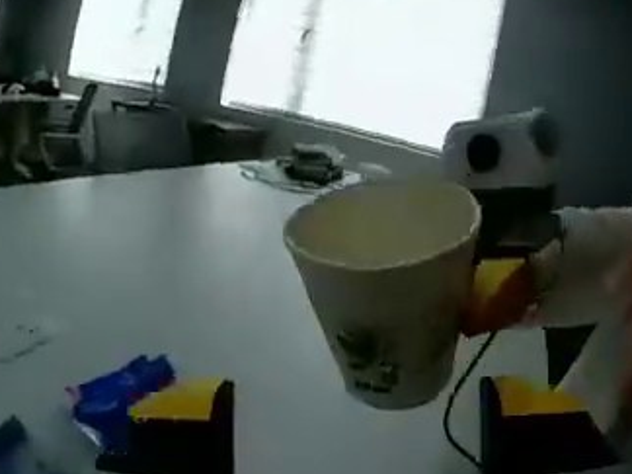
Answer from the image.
Please check if the paper cup's width goes beyond 30 mm.
Answer: yes
The paper cup — depth? Report lengths in mm.
Answer: 170 mm
Please compute the straight-line distance between the blue packet at [104, 398] and the paper cup at [381, 252]. Report lengths in mm.
Answer: 323 mm
What's the distance from my viewpoint to the blue packet at [104, 398]? Report lengths in mm.
Answer: 299 mm
